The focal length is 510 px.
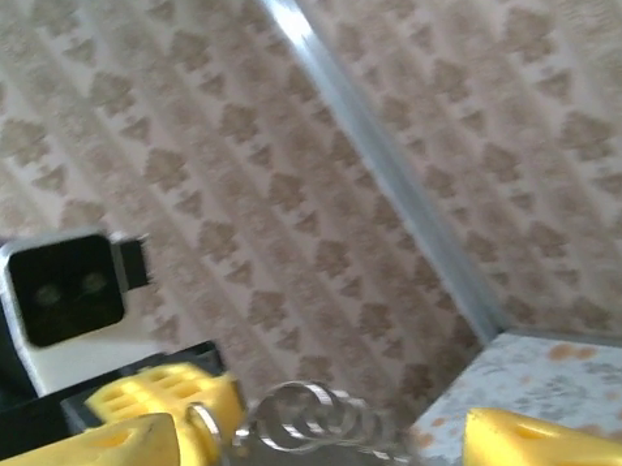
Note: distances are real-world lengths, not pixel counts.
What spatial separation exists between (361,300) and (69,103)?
1.819ft

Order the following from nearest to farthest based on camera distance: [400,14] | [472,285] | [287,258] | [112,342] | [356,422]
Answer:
[356,422]
[112,342]
[400,14]
[287,258]
[472,285]

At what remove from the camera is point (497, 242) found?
2.727 ft

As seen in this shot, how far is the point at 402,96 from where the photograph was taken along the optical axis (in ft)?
2.615

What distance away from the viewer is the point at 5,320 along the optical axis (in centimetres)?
26.2

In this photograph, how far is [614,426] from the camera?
0.584 m

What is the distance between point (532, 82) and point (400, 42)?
8.18 inches

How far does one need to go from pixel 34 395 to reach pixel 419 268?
0.757m

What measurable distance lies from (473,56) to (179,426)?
2.049 feet

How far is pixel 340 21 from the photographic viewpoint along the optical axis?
80.4cm

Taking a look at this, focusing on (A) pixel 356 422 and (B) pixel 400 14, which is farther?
(B) pixel 400 14

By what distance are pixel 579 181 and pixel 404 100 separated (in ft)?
0.950

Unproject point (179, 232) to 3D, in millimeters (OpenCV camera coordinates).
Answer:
(-202, -1, 784)

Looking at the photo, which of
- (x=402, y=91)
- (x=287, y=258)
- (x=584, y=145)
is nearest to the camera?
(x=584, y=145)

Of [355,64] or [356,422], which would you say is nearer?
[356,422]

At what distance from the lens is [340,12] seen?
792mm

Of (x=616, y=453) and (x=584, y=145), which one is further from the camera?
(x=584, y=145)

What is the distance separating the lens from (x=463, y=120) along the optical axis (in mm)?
727

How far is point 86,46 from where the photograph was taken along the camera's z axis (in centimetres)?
75.7

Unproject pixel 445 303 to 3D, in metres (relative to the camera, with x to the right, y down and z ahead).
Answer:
(0.250, 0.133, 0.946)

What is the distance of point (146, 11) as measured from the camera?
2.605 feet

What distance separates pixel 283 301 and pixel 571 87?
51.0cm

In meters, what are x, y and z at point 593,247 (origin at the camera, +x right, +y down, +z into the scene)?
(0.382, 0.020, 0.680)
